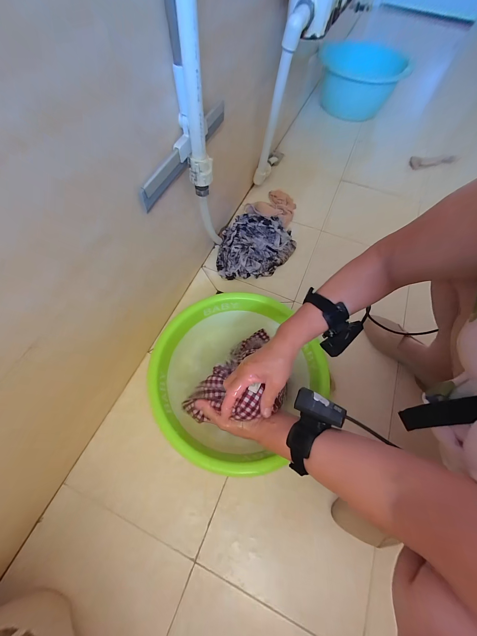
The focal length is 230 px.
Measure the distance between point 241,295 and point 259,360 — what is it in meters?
0.219

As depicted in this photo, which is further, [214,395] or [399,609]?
[214,395]

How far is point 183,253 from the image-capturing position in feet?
1.823

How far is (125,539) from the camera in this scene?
46.9 cm

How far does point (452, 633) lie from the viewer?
16.0cm

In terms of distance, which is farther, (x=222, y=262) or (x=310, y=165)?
(x=310, y=165)

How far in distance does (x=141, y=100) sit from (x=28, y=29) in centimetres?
12.1

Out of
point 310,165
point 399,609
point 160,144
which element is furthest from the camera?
point 310,165

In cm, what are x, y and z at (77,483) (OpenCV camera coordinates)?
(-32.5, 33.4, 45.9)

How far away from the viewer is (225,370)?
17.13 inches

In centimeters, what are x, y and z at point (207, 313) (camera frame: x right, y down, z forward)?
(-7.3, -1.1, 53.2)

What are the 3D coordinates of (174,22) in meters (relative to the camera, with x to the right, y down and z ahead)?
(-0.079, -0.368, 0.283)

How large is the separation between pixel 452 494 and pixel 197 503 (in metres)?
0.430

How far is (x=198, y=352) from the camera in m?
0.563

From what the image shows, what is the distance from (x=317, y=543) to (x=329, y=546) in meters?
0.023

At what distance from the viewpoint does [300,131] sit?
106.8 cm

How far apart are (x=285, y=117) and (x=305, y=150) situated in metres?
0.178

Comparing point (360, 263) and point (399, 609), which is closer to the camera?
point (399, 609)

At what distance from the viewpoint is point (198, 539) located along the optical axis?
0.428 m

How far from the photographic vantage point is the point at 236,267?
2.131 feet

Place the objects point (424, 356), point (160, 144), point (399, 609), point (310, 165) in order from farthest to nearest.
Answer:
point (310, 165)
point (424, 356)
point (160, 144)
point (399, 609)

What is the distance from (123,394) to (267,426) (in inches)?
14.22

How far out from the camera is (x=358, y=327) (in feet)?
1.236
